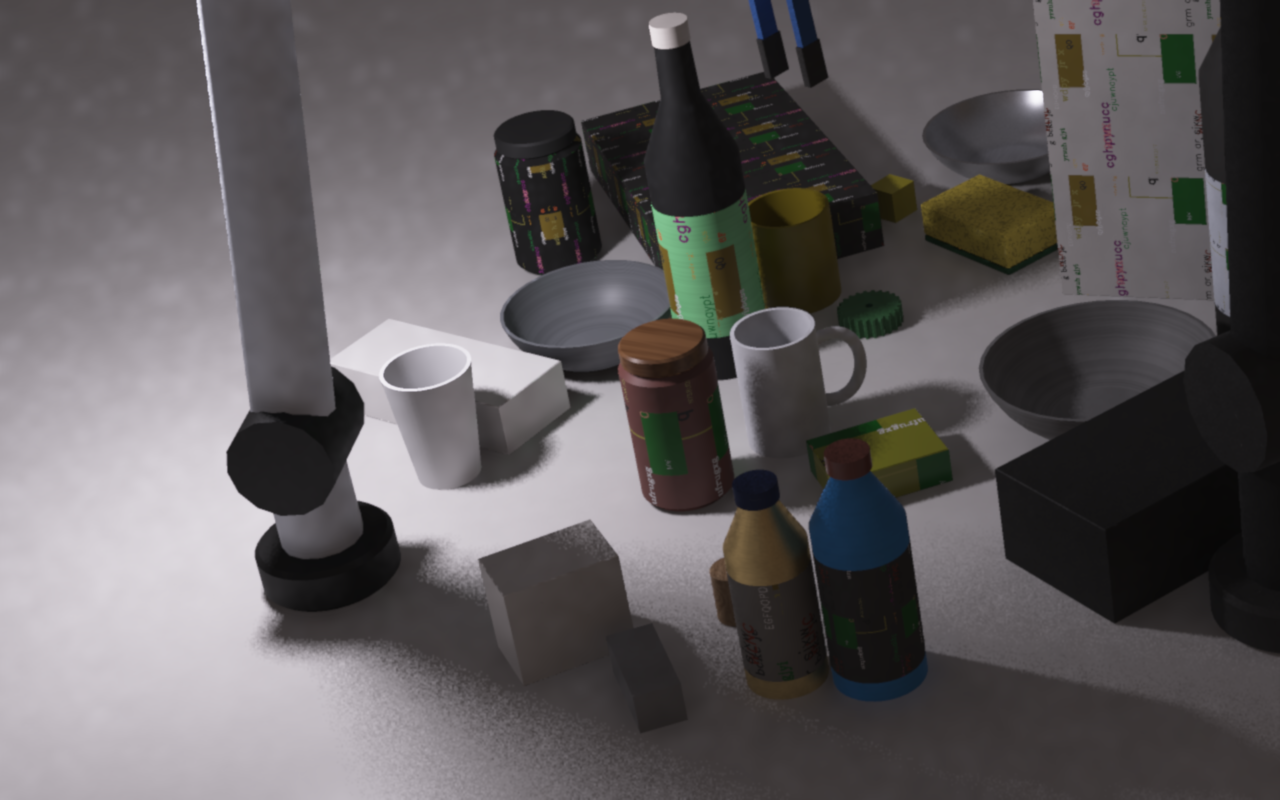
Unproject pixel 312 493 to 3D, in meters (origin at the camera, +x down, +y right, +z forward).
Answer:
(0.068, -0.237, 1.996)

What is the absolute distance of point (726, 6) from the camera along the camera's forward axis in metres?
2.93

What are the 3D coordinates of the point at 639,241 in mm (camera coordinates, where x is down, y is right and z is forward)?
(-142, 0, 2479)

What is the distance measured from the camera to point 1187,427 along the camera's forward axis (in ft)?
6.30

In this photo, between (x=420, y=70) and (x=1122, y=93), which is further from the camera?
(x=420, y=70)

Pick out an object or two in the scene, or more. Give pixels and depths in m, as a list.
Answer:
- bowl (585,311): 2.359 m
- box (1120,504): 1.852 m

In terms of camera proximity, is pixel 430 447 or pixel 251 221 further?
pixel 430 447

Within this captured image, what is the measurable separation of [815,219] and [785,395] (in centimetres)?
23.9

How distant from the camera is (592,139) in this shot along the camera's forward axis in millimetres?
2571

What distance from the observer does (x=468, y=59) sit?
2925mm

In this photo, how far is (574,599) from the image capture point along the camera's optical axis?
1.90 meters

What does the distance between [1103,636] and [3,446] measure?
0.99 metres

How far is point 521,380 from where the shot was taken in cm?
220.4

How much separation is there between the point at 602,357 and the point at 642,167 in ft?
0.99

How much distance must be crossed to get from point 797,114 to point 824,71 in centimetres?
74.8

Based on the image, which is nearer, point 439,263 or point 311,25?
point 439,263

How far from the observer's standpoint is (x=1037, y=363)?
7.009ft

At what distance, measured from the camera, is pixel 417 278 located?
2.50m
